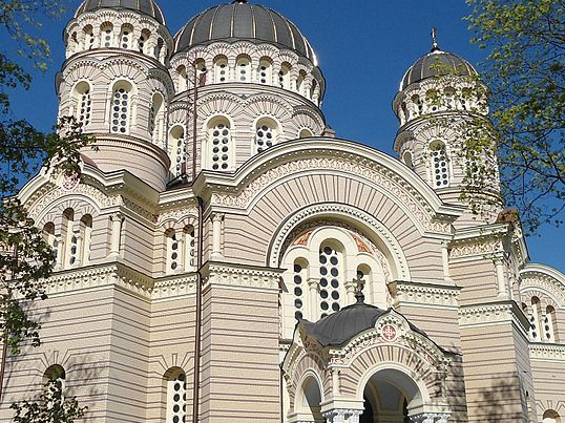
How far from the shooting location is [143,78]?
1119 inches

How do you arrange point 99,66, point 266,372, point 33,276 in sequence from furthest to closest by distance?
point 99,66
point 266,372
point 33,276

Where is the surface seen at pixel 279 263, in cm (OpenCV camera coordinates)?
(-8, 164, 2239)

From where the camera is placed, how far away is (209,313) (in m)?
20.7

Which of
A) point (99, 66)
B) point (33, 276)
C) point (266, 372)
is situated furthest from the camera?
point (99, 66)

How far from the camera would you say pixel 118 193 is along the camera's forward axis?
72.3 feet

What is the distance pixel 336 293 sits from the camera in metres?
23.2

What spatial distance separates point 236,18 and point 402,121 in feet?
31.2

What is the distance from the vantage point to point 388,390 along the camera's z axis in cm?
2163

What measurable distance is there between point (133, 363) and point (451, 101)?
19.6 meters

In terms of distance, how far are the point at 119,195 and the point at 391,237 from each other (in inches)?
344

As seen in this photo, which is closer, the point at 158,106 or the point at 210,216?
the point at 210,216

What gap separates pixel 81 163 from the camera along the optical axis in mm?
23992

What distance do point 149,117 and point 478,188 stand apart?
16.3 metres

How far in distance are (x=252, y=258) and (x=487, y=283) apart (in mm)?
8099

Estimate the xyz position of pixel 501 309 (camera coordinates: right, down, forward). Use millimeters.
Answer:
(7111, 3178, 23306)

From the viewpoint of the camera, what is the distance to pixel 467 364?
23.1 m

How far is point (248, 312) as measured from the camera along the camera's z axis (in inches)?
823

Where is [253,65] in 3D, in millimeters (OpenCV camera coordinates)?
(-1233, -6186, 31323)

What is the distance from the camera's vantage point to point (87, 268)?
2138cm

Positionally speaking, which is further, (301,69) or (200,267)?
(301,69)

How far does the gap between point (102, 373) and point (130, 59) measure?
1334 centimetres

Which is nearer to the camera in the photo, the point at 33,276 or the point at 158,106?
the point at 33,276
